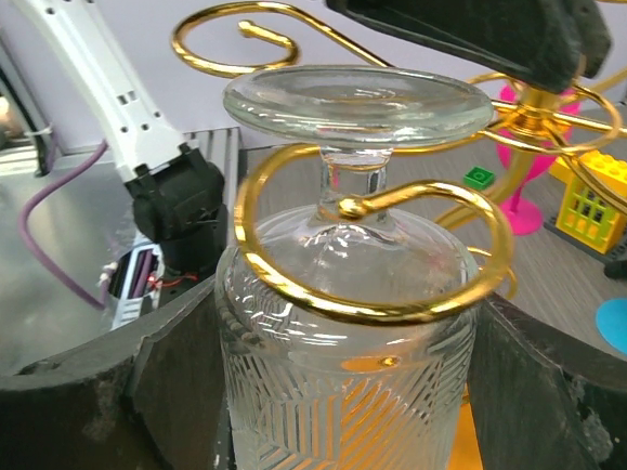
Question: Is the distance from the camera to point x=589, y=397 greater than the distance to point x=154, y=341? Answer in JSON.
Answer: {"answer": false}

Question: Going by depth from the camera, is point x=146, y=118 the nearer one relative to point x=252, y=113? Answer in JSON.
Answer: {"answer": false}

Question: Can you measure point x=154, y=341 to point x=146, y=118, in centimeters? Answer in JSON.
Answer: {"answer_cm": 40.3}

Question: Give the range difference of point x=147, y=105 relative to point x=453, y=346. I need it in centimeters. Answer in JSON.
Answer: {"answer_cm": 35.6}

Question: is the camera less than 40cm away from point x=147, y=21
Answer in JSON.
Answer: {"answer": false}

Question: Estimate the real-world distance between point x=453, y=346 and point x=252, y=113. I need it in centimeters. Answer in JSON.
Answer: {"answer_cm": 6.5}

